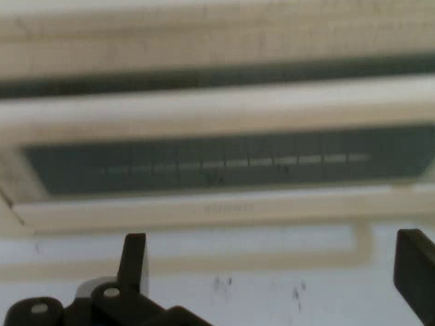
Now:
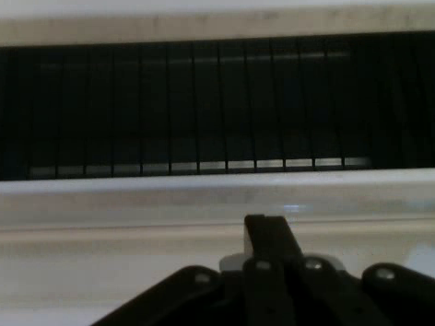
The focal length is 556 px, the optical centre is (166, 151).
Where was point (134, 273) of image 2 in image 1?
[179, 248]
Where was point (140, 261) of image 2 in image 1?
[184, 239]
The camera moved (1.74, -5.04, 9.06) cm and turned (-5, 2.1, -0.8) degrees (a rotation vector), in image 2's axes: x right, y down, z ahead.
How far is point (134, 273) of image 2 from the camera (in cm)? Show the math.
In image 1: (179, 248)
Lens distortion: small
Without the rotation = (179, 248) rotated by (5, -2.1, 0.8) degrees = (158, 199)
Shift in y = 199 - 273 = -74 px
Pixels from centre = 199 - 151 = 48 px
Depth = (focal length * move down - pixels from centre * move ahead) / shift = (556 * (-5.04) - 48 * 9.06) / (-74) = (-2802.24 - 434.88) / (-74) = -3237.12 / (-74) = 43.7 cm
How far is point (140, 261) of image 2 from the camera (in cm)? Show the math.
In image 1: (184, 239)
Lens distortion: small
Without the rotation = (184, 239) rotated by (5, -2.1, 0.8) degrees = (163, 190)
Shift in y = 190 - 261 = -71 px
Pixels from centre = 190 - 151 = 39 px
Depth = (focal length * move down - pixels from centre * move ahead) / shift = (556 * (-5.04) - 39 * 9.06) / (-71) = (-2802.24 - 353.34) / (-71) = -3155.58 / (-71) = 44.4 cm
